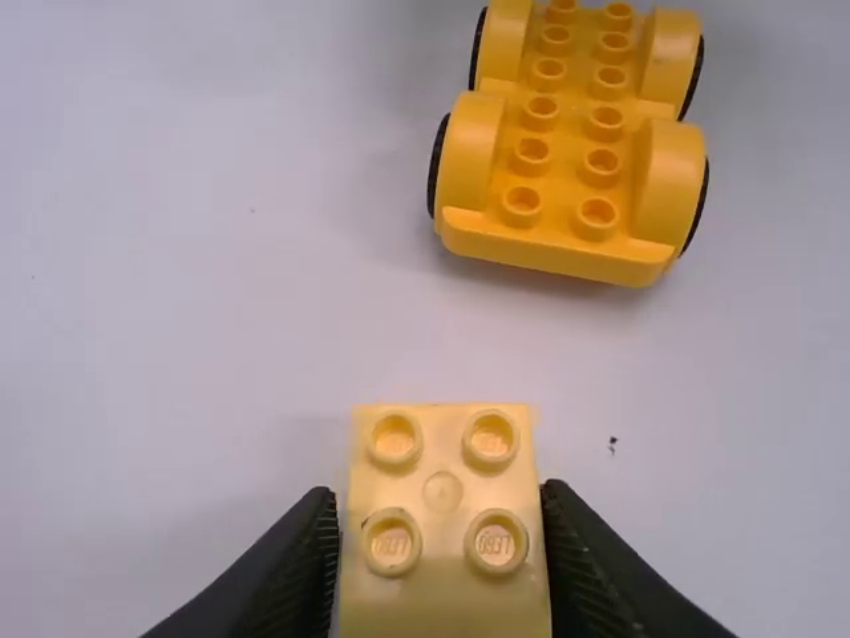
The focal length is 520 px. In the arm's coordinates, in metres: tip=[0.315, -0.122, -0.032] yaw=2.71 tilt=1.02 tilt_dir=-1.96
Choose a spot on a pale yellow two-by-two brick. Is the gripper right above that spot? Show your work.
Pale yellow two-by-two brick: at (442, 519)
Where the gripper would land: (439, 512)
Gap right in the picture ≈ 0.001 m
Gap up in the picture ≈ -0.003 m
Picture right, in the arm's axes = (cos(yaw), sin(yaw)) = (cos(2.71), sin(2.71)) = (-0.908, 0.418)
Picture up, in the arm's axes = (-sin(yaw), cos(yaw)) = (-0.418, -0.908)
Move = gap right * picture right + gap up * picture up = 0.001 * (-0.908, 0.418) + (-0.003) * (-0.418, -0.908) = (0.000, 0.003) m
Goal = tip + move = (0.315, -0.122) + (0.000, 0.003) = (0.315, -0.119) m
Length of the move = sqrt(0.000^2 + 0.003^2) = 0.003 m
Lined up (within 0.02 m)? 0.003 < 0.02, so yes
